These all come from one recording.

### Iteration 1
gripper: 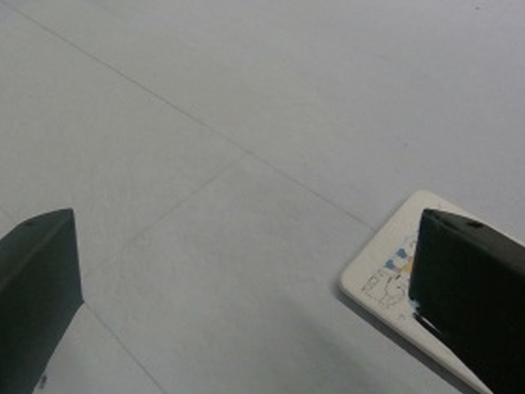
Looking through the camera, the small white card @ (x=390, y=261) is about 146 millimetres away.
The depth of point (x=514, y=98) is 221 millimetres.
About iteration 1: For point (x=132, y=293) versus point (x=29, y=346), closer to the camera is point (x=29, y=346).

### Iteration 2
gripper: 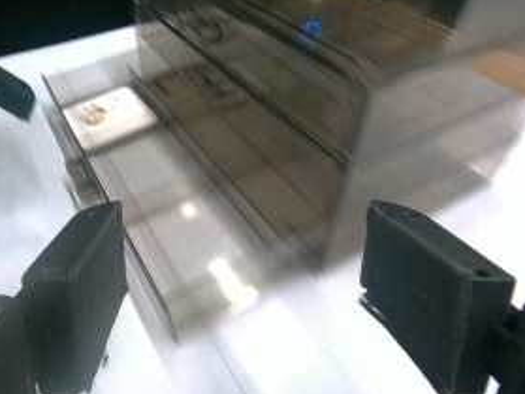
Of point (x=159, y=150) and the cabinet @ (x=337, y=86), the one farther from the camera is point (x=159, y=150).
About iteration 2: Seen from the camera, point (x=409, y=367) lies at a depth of 179 millimetres.
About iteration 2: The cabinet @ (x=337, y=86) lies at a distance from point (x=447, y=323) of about 96 millimetres.
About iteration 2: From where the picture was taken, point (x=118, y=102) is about 311 millimetres away.
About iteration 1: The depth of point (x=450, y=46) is 251 millimetres.
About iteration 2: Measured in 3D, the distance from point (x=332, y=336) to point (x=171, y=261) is 86 millimetres.
